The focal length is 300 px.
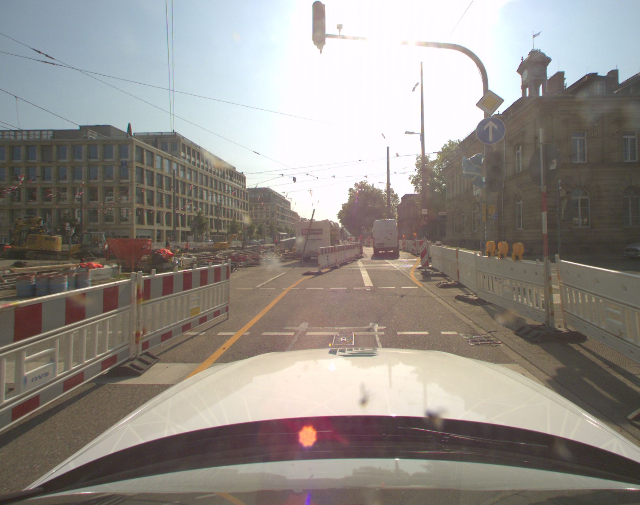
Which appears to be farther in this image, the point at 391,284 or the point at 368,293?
the point at 391,284

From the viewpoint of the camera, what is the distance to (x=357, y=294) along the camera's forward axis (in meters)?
7.66

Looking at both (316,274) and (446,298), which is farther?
(316,274)

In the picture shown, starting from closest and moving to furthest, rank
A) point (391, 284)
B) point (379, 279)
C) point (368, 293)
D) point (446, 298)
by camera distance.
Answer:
point (446, 298), point (368, 293), point (391, 284), point (379, 279)

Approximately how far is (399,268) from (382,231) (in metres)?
8.53

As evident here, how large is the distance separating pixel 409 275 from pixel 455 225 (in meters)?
29.6

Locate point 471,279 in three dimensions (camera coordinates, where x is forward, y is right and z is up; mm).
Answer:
(7156, 3772, -660)

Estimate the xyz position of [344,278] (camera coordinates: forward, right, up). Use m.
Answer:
(10.60, 0.86, -0.91)

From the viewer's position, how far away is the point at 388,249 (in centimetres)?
2250

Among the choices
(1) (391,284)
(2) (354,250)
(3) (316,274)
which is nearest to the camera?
(1) (391,284)

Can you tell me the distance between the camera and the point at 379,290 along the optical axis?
829 centimetres

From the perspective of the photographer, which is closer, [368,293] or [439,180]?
[368,293]

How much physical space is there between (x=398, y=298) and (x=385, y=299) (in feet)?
1.30

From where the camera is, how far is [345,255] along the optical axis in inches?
631

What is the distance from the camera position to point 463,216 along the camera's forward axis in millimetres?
32318

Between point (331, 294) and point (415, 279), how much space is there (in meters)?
3.67

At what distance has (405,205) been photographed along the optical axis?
69.6 metres

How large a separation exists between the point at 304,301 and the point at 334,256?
6.77 m

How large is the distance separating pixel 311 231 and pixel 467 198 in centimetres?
2121

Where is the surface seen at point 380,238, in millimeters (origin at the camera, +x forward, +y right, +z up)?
(21453, 4393, 1029)

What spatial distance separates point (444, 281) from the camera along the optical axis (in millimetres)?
8489

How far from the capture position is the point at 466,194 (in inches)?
1187

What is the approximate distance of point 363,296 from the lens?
24.5 feet
